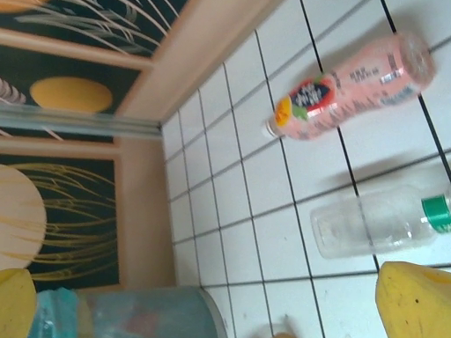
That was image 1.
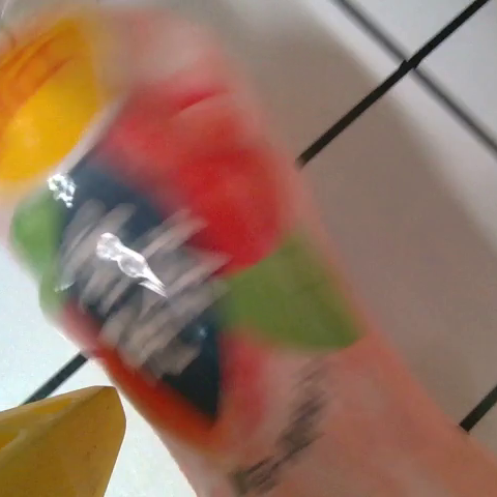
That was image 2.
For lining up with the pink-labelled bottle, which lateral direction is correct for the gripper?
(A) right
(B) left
B
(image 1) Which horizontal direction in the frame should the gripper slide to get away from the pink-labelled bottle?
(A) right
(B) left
B
